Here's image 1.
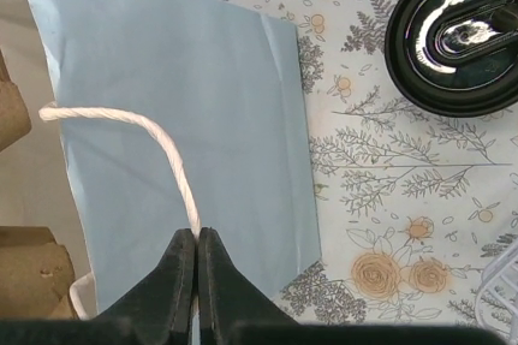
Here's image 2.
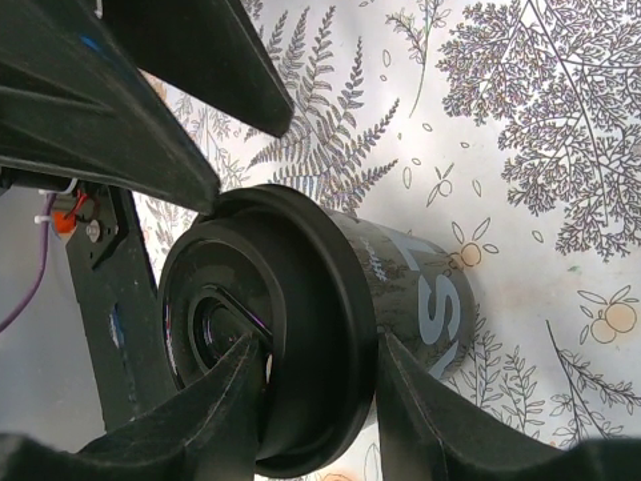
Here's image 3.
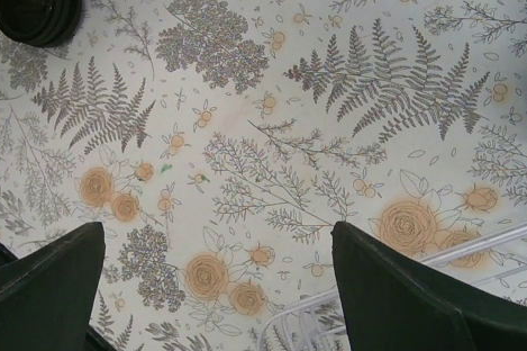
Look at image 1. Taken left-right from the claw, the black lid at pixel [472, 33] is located 6 in to the right.
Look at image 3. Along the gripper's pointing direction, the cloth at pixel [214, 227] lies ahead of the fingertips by 5 in.
